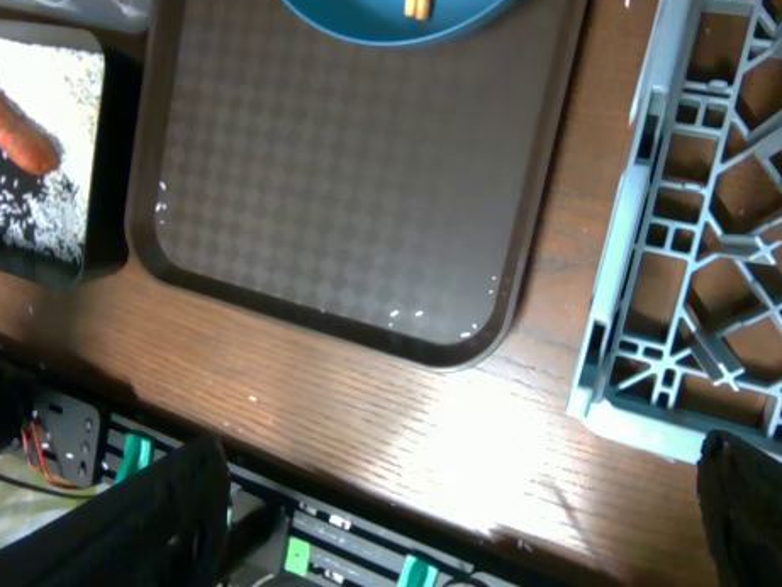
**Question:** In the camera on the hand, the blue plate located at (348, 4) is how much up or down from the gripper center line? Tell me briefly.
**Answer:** Move 0.085 m up.

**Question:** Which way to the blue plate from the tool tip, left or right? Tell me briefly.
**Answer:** That's left.

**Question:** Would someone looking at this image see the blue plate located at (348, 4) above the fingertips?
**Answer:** Yes.

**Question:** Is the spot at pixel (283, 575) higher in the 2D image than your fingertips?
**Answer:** No.

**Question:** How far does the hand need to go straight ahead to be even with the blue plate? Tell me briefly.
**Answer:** About 0.316 m.

